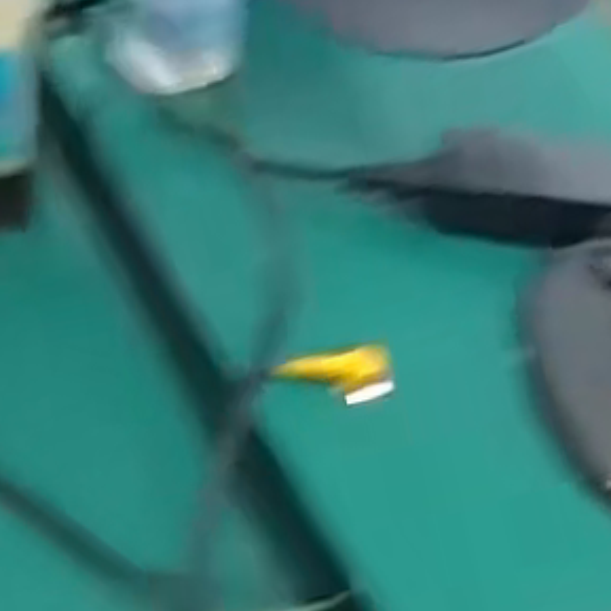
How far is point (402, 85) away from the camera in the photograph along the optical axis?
70.1cm

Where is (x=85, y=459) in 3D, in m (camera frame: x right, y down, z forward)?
(-0.091, 0.064, 0.550)

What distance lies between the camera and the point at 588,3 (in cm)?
67.7

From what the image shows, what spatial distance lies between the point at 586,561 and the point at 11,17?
14.15 inches

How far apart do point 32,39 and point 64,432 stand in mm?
192

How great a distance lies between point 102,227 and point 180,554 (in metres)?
0.210

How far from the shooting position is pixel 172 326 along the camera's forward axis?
61.7cm

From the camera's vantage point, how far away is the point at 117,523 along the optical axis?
20.72 inches

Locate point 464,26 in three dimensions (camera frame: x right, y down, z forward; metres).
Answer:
(0.082, -0.146, 0.703)

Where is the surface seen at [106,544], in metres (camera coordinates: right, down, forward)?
(-0.077, 0.093, 0.520)

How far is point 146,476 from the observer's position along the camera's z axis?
21.39 inches

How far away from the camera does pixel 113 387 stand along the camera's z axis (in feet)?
1.908

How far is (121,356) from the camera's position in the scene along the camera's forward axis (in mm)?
599

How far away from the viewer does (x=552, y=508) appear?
2.098ft

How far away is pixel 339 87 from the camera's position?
70.3 centimetres
